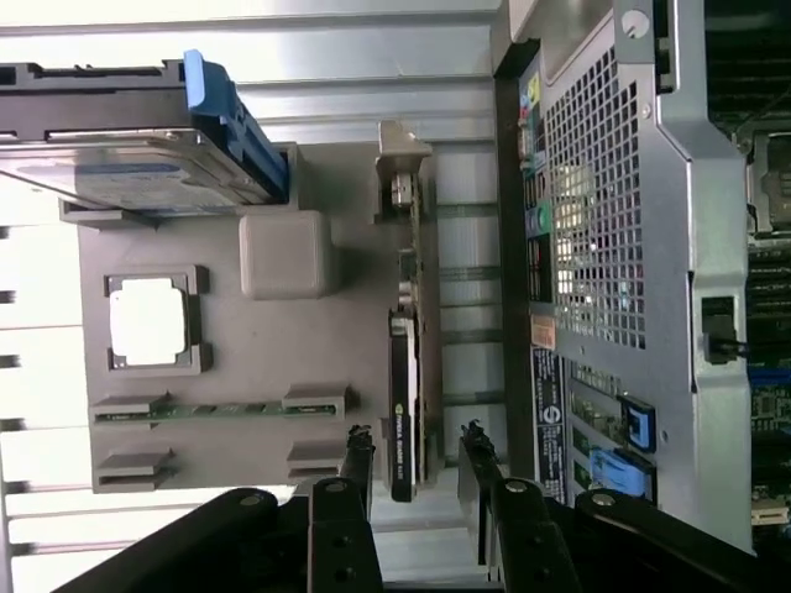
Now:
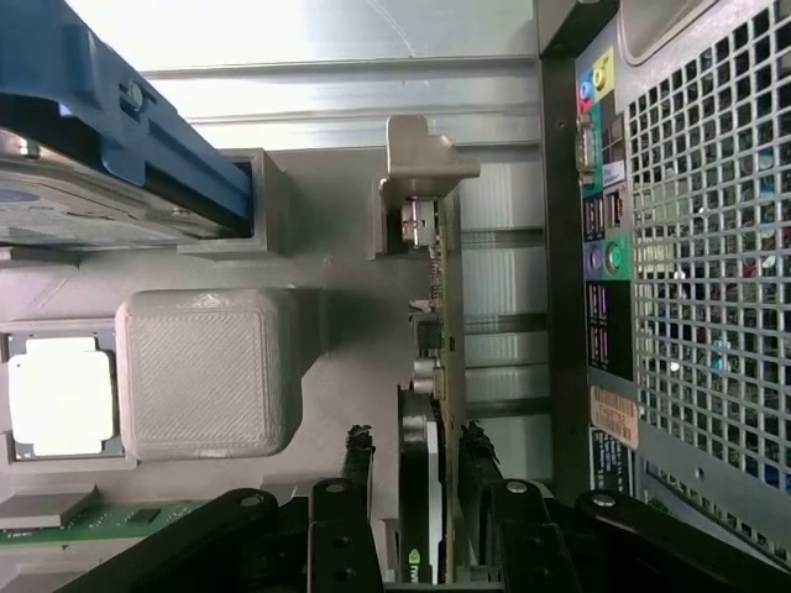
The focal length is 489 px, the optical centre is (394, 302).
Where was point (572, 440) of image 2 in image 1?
[519, 357]
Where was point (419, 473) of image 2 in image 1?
[402, 357]
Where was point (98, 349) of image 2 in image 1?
[173, 286]
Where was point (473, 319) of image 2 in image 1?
[447, 270]
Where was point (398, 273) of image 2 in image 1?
[391, 235]
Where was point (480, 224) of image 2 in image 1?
[451, 199]
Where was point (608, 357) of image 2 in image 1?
[539, 291]
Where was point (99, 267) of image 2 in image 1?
[172, 230]
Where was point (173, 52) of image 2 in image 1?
hidden
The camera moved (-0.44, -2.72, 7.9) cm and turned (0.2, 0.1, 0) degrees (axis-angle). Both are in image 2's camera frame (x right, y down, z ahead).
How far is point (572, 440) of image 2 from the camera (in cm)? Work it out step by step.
In image 1: (519, 357)
Lens distortion: small
With the camera's turn undone = (519, 357) rotated by (-0.2, -0.1, 0) degrees = (518, 359)
Shift in y = 359 − 440 = -81 px
Pixels from centre = 359 − 302 = 57 px
Depth = (focal length × move down − pixels from centre × move ahead) / shift = (489 × (-2.72) − 57 × 7.9) / (-81) = (-1330.08 − 450.3) / (-81) = -1780.38 / (-81) = 22.0 cm
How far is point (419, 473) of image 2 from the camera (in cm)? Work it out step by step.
In image 1: (402, 357)
Lens distortion: small
With the camera's turn undone = (402, 357) rotated by (-0.2, -0.1, 0) degrees = (401, 359)
Shift in y = 359 − 473 = -114 px
Pixels from centre = 359 − 302 = 57 px
Depth = (focal length × move down − pixels from centre × move ahead) / shift = (489 × (-2.72) − 57 × 7.9) / (-114) = (-1330.08 − 450.3) / (-114) = -1780.38 / (-114) = 15.6 cm
